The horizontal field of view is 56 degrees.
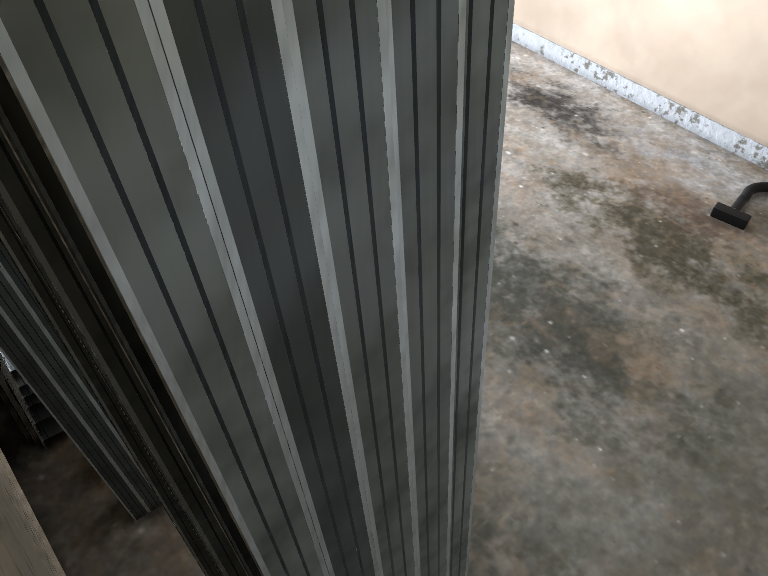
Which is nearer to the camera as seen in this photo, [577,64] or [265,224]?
[265,224]

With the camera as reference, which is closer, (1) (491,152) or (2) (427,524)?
(1) (491,152)

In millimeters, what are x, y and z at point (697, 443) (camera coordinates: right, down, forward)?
(907, 450, 2078)

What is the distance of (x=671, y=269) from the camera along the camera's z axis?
8.665 ft

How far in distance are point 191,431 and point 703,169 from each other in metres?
3.267

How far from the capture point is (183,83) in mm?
203

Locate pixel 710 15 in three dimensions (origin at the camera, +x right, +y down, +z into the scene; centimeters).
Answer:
(141.1, -117.7, 310.4)

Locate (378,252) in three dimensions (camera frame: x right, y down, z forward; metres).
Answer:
(-0.002, -0.015, 0.311)

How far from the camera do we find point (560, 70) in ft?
12.377

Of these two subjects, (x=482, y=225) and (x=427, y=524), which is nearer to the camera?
(x=482, y=225)

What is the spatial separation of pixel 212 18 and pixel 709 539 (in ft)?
6.622

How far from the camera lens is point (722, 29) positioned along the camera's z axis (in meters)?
3.088

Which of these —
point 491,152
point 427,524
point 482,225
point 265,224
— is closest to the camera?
point 265,224

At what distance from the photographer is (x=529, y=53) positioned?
390.0cm

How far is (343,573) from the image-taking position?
504 millimetres

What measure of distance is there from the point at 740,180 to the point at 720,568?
6.178 ft

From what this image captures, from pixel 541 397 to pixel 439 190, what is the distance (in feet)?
6.369

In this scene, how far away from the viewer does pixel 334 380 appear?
1.142 ft

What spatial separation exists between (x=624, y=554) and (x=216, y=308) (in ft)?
5.950

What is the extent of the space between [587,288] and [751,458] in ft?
2.502

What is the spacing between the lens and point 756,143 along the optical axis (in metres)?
3.162

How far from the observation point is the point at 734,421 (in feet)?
7.034

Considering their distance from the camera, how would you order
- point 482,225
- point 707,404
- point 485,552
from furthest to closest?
point 707,404 > point 485,552 > point 482,225
